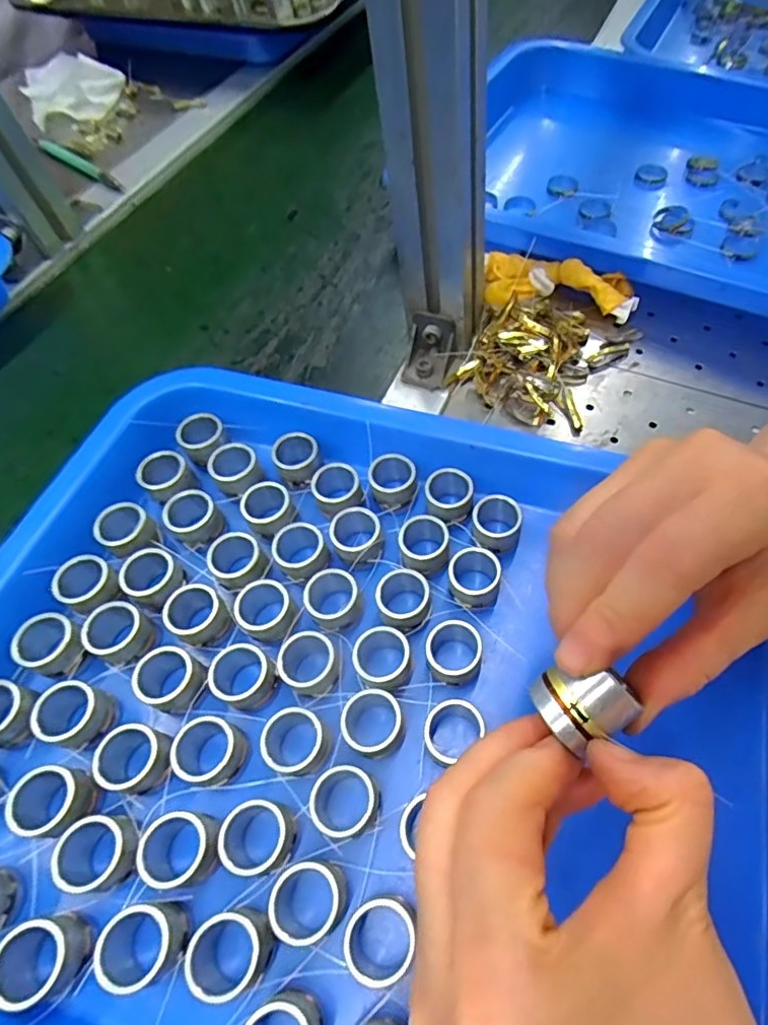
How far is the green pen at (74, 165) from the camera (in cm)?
51.9
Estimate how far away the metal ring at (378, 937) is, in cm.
20.4
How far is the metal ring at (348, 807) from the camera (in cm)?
22.7
